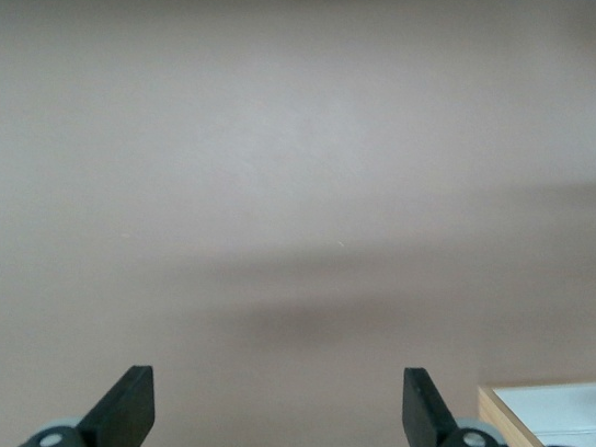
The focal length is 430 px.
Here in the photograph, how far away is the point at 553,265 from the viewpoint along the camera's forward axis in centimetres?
54.2

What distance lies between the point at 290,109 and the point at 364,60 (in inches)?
4.25

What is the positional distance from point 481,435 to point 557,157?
529 millimetres

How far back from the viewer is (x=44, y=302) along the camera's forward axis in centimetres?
53.9

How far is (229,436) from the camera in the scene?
552mm

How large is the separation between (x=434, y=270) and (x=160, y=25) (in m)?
0.455

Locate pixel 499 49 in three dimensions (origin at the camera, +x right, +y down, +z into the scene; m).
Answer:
(0.250, -0.216, 0.514)

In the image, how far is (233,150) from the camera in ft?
1.719

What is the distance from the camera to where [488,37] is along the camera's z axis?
51.3 centimetres

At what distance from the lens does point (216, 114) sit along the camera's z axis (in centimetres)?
52.0

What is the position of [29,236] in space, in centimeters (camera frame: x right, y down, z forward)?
(-33.4, 1.5, 53.1)

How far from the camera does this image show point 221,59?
0.515 meters

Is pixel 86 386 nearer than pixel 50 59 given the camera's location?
No

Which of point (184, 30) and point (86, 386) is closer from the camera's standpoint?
point (184, 30)

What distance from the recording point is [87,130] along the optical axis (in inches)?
20.51

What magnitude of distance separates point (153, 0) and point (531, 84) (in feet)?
1.564
